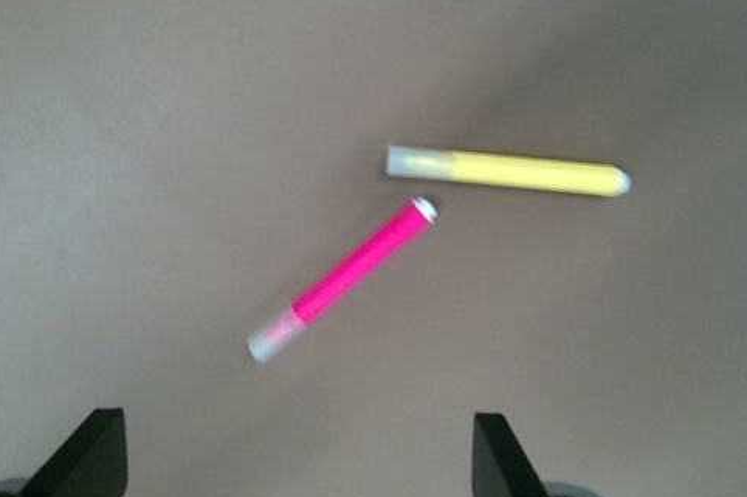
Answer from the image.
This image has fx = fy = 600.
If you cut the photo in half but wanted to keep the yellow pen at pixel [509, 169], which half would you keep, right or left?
Right
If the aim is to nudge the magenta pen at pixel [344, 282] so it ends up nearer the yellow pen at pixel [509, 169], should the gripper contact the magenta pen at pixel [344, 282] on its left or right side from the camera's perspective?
Left
